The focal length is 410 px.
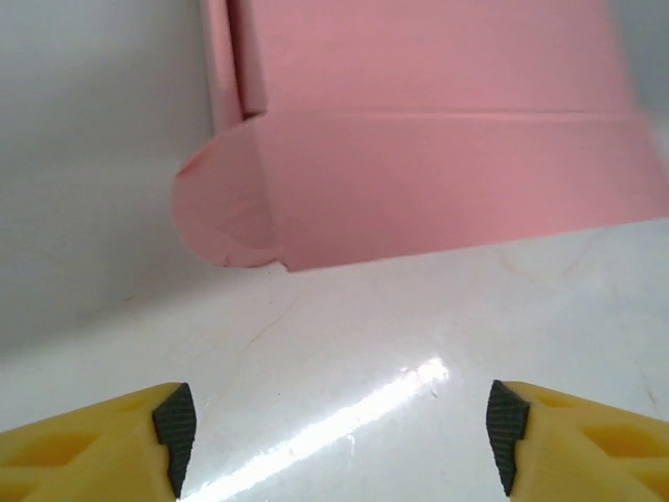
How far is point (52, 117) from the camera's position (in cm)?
13.1

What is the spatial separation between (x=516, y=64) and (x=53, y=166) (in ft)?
0.50

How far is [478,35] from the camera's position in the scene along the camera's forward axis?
0.13 meters

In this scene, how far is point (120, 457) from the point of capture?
0.07 metres

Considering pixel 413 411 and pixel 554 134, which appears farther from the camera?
pixel 413 411

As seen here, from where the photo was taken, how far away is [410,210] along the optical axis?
0.11 m

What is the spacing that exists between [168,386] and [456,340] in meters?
0.14

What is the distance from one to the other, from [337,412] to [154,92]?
0.14 meters

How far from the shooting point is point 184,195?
104 millimetres

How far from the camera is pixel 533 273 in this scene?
21.2cm

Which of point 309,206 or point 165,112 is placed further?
point 165,112

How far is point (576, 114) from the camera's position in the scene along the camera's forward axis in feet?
0.46

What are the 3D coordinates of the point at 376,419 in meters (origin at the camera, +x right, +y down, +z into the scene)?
(0.018, 0.073, 0.176)

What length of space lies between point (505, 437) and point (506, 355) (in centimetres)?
13.0

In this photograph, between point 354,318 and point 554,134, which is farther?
point 354,318

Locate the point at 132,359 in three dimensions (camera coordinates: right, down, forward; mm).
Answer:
(-69, 37, 140)

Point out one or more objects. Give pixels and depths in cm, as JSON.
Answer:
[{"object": "paper box", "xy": [439, 157], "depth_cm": 11.3}]

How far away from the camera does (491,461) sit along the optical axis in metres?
0.20
